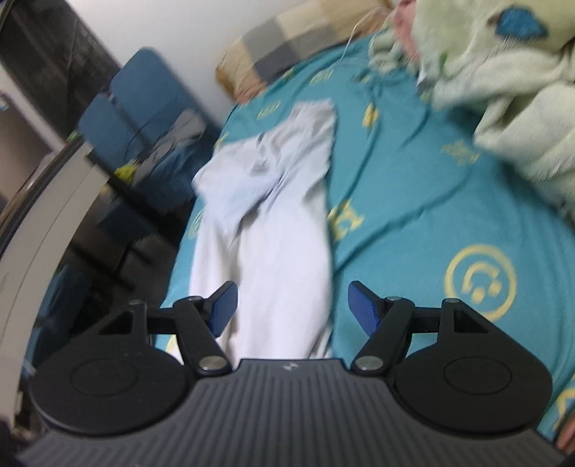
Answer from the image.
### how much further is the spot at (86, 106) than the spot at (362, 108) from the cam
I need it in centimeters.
By about 78.3 cm.

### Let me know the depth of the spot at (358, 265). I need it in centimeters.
Somewhere near 28.0 cm.

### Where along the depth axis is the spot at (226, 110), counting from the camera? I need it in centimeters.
130.0 cm.

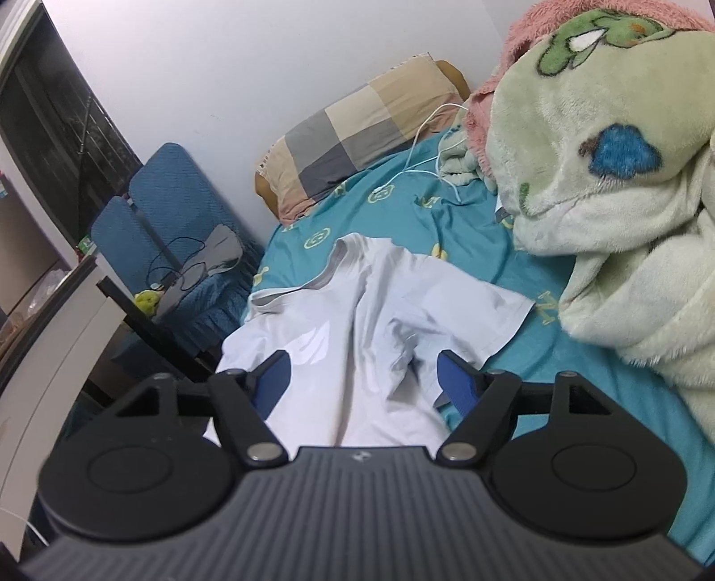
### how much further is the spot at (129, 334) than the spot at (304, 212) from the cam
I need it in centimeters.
By about 21.3 cm.

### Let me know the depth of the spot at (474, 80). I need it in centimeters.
Somewhere near 106.3 cm.

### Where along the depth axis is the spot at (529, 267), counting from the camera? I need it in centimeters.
40.9 cm.

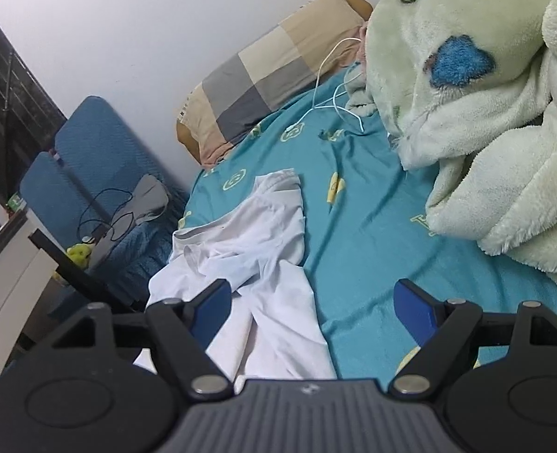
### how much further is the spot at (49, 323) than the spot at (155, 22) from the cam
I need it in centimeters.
By about 21.4 cm.

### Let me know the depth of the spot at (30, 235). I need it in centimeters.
Somewhere near 81.2 cm.

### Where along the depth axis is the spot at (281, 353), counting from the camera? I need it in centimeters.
32.8 cm.

